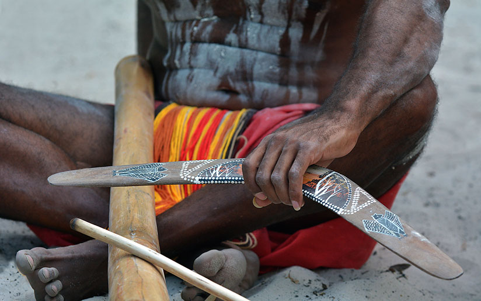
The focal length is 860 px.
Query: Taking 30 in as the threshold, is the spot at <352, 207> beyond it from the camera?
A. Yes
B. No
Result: A
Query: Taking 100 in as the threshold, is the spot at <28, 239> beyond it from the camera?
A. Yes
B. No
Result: B
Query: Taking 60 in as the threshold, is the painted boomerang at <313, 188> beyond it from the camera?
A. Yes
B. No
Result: B
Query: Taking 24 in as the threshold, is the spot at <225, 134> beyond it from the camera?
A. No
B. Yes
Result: B
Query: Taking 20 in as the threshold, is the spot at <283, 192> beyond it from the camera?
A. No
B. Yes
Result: B
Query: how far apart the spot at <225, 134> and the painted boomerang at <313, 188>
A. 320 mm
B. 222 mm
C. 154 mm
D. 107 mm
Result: A
